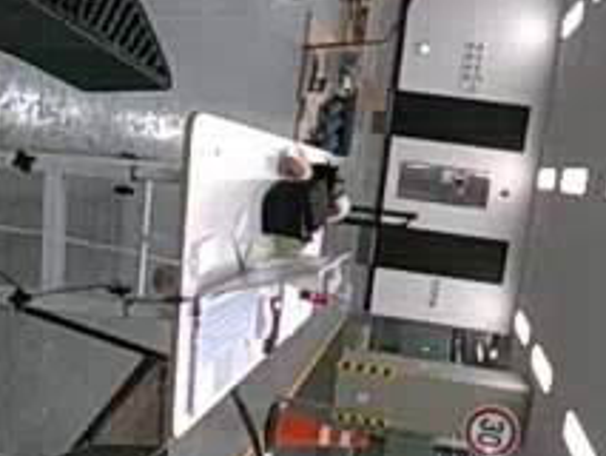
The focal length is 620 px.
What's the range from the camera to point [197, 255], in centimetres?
The depth is 116.4cm.
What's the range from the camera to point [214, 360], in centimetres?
The depth is 129.9cm.
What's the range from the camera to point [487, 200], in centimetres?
The depth is 921.0cm.
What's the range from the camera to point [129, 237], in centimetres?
The depth is 238.6cm.
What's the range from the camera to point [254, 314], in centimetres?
The depth is 154.1cm.
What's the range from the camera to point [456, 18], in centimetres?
The depth is 922.1cm.
